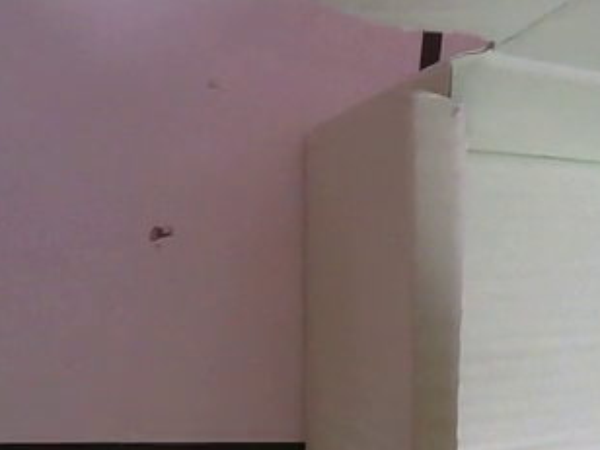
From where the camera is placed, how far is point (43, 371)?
10.5 cm

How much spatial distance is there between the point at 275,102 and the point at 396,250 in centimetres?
4.1

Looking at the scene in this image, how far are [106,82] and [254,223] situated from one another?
2.8cm

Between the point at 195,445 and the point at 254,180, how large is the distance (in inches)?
1.57

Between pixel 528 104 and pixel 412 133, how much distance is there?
0.04 m

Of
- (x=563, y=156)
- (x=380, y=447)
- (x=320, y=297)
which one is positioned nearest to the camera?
(x=380, y=447)

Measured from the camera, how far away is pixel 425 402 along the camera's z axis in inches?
3.26

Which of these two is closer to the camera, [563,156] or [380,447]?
[380,447]

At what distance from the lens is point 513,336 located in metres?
0.14

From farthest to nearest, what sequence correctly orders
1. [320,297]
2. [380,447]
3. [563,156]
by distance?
[563,156] > [320,297] > [380,447]

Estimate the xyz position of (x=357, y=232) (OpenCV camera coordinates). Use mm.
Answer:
(8, 1, 99)

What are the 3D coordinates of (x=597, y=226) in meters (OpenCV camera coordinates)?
(0.057, 0.000, 0.143)

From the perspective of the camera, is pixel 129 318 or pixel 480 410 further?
pixel 480 410

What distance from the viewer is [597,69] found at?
102 mm

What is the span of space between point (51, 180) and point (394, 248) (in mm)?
48

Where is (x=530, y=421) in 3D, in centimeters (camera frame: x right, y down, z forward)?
(4.2, 3.6, 13.6)

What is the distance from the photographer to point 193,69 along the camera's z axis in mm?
115

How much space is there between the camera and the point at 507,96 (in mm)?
110

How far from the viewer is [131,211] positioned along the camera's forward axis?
0.363 ft

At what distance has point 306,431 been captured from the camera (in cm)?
11.9

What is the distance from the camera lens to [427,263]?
0.276 ft

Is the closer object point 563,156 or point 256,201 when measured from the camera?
point 256,201

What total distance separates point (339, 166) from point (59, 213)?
0.123ft
